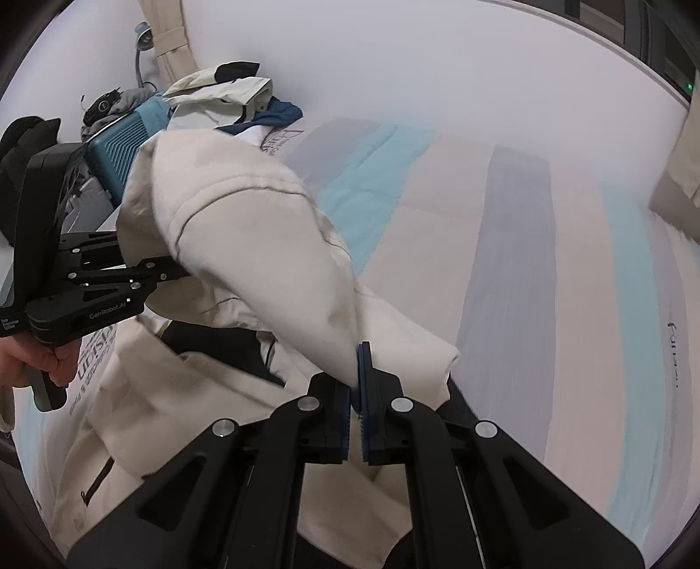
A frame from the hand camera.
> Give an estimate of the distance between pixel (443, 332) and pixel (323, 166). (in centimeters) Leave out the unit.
41.8
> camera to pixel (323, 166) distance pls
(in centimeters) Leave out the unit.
53.0
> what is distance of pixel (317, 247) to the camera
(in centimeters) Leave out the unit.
10.8
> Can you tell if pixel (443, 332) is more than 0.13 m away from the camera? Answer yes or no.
Yes
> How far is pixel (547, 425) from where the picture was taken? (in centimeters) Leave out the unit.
21.6
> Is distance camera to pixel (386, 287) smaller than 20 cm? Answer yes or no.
No
